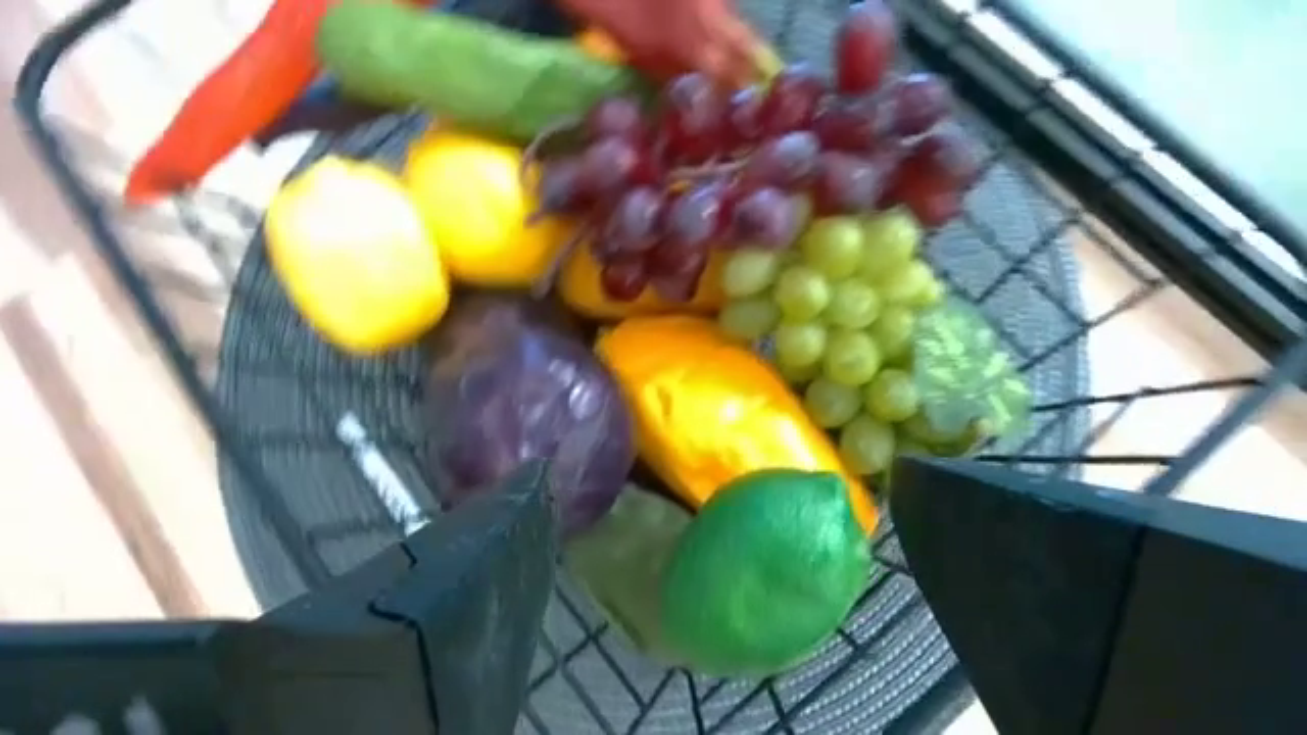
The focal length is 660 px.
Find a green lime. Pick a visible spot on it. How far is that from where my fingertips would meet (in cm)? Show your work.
Where the fingertips would meet: pixel (730, 482), depth ~ 10.9 cm
Green lime: pixel (768, 568), depth ~ 17.0 cm
Ahead = object depth - fingertip depth = 17.0 - 10.9 = 6.1 cm
Right of the fingertips ~ 1.6 cm
Down from the fingertips ~ 3.3 cm
Total distance = sqrt(ahead**2 + right**2 + down**2) = sqrt(6.1**2 + 1.6**2 + 3.3**2) = 7.1 cm
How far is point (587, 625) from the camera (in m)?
0.261
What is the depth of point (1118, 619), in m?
0.061
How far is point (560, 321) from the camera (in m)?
0.246
